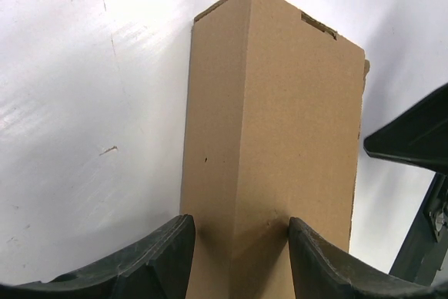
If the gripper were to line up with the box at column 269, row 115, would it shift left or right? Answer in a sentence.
With respect to the fingers, the box at column 269, row 115 is located on the right.
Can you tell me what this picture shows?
A plain brown cardboard box sits on a scuffed white surface, with dark gripper fingers close to it at the bottom of the view.
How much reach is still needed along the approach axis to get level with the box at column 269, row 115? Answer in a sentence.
To be level with the box at column 269, row 115, the gripper must still advance 1.1 inches.
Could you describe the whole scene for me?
A plain brown cardboard box with slightly worn edges rests on a shiny white surface that has a few marks on it. Two dark gripper fingers reach in from the bottom of the view, close to the box. Another smooth black object juts in from the right, with more dark material in the lower right corner.
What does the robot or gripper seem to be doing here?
Reaching for a cardboard box
